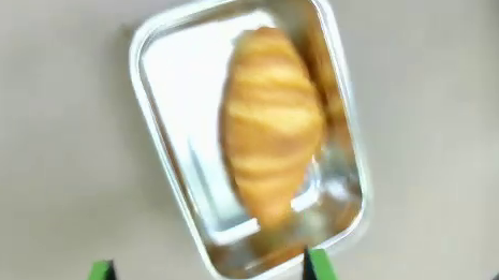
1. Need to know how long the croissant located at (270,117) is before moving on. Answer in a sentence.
Measured along its longest side, the croissant located at (270,117) is about 142 millimetres.
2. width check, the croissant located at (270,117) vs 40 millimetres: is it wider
Yep.
